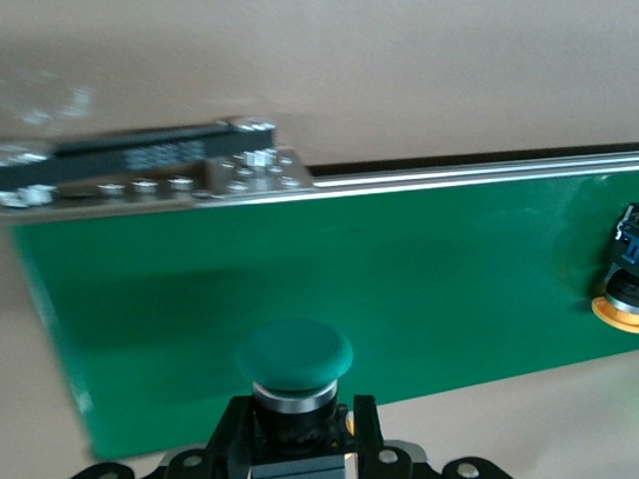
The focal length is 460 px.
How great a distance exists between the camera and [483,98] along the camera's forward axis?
0.289 meters

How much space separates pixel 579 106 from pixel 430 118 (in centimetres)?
11.4

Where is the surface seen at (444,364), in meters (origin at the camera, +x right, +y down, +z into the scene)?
(0.079, 0.079, 0.286)

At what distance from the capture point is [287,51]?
9.77 inches

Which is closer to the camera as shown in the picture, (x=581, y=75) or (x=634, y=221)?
(x=634, y=221)

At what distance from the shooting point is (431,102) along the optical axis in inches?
11.09

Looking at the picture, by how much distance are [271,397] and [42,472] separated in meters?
0.305

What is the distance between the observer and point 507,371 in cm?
30.5

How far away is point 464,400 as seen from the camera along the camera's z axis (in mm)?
429

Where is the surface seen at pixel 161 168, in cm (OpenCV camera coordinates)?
(-7.3, -3.3, 21.3)

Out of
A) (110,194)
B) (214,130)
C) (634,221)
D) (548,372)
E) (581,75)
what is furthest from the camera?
(548,372)

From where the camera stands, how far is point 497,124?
0.300 meters

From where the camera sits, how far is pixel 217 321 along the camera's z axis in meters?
0.233

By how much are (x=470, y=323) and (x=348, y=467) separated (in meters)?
0.114

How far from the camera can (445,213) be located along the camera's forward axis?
0.236 m

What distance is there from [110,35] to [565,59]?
10.61 inches

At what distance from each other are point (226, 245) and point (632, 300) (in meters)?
0.255

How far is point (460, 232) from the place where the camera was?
24.4 centimetres

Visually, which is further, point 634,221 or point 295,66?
point 634,221

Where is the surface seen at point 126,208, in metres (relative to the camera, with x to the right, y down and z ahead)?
(-0.083, -0.013, 0.198)

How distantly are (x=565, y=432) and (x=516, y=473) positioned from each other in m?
0.076

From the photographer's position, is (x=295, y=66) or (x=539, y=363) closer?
(x=295, y=66)

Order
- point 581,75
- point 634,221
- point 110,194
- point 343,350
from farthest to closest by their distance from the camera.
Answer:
point 581,75, point 634,221, point 110,194, point 343,350
